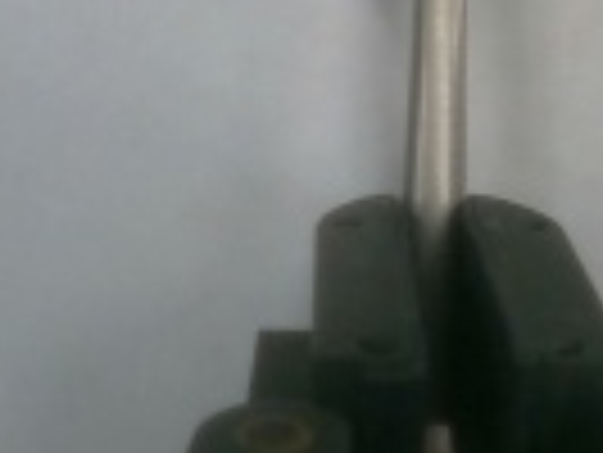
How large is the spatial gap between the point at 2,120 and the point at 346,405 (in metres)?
0.072

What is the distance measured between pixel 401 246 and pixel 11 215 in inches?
2.31

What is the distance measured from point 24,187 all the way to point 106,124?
1.3cm

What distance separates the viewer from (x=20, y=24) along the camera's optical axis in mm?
125

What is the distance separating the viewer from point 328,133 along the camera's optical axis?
4.82 inches

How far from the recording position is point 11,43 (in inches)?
4.93

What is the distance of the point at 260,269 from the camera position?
0.124m

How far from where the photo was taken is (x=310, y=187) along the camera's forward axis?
12.3 centimetres

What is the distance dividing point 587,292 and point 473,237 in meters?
0.013

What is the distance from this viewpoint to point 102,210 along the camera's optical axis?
126 millimetres

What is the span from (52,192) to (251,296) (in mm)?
29

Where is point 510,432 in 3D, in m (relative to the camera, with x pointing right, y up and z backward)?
(0.016, -0.016, -0.075)

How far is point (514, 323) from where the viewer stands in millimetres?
77

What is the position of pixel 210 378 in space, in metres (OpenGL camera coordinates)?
(-0.011, -0.019, -0.126)

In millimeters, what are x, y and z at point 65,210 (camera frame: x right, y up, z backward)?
(-30, 2, -126)

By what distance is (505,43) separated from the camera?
120mm

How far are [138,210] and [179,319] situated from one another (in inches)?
0.58

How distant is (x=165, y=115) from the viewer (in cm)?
12.4
